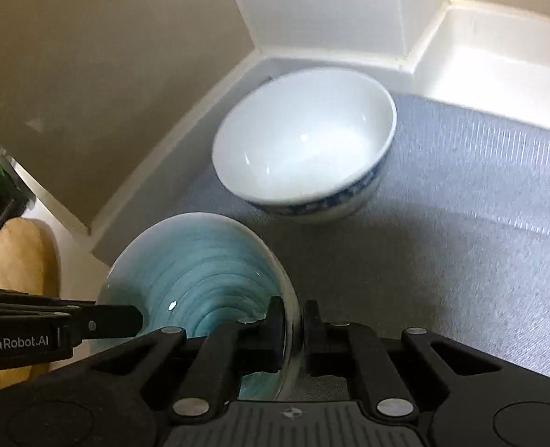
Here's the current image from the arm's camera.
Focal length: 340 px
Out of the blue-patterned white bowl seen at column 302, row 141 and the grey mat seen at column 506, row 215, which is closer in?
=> grey mat
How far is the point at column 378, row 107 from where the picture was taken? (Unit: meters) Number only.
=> 0.205
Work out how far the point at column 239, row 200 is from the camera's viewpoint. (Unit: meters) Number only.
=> 0.259
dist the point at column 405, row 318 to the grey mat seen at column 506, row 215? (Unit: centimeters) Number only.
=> 9.3
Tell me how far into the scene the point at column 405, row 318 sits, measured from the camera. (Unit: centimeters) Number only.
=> 17.9
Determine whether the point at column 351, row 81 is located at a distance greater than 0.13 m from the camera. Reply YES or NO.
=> YES.
